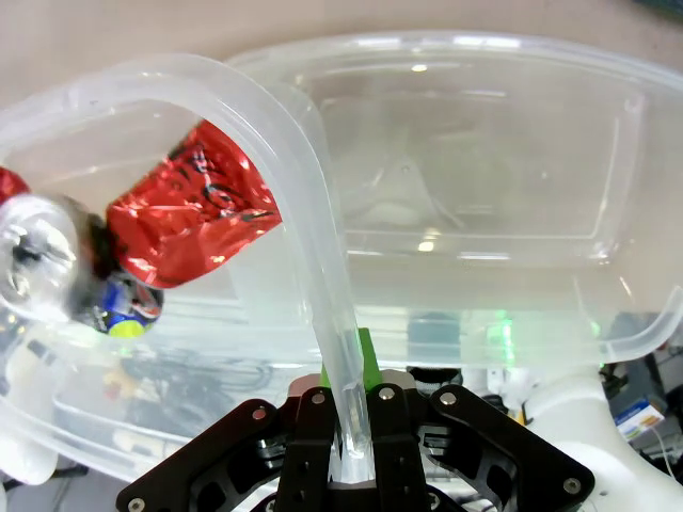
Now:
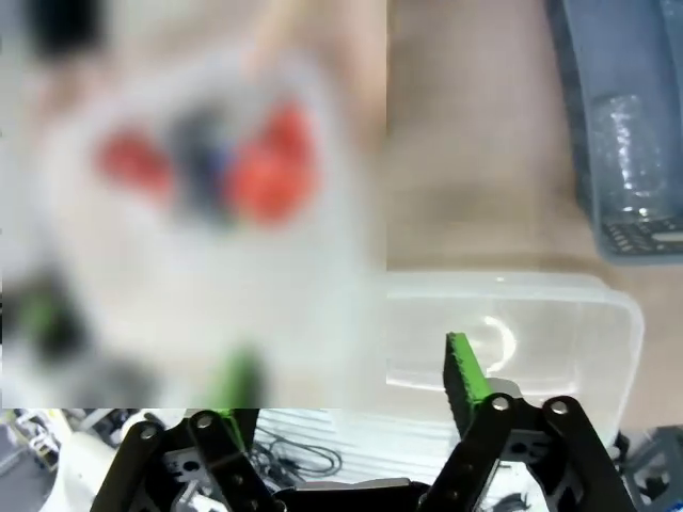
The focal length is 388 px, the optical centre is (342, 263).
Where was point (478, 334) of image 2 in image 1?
[471, 161]
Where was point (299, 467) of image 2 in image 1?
[221, 382]
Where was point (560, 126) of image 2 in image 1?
out of view
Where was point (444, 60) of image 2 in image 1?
out of view
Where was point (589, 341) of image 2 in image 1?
[623, 181]
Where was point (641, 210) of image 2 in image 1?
out of view
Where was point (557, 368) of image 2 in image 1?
[580, 219]
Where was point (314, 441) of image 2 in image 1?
[234, 351]
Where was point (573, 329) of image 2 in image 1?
[605, 160]
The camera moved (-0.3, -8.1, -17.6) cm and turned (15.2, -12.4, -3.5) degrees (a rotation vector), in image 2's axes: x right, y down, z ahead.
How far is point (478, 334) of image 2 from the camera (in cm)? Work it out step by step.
Match in image 1: (471, 161)
Lens distortion: too large to triangulate
Depth by eye: about 43.3 cm
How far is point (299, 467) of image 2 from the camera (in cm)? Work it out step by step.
Match in image 1: (221, 382)
Lens distortion: too large to triangulate
Depth by eye: about 85.9 cm
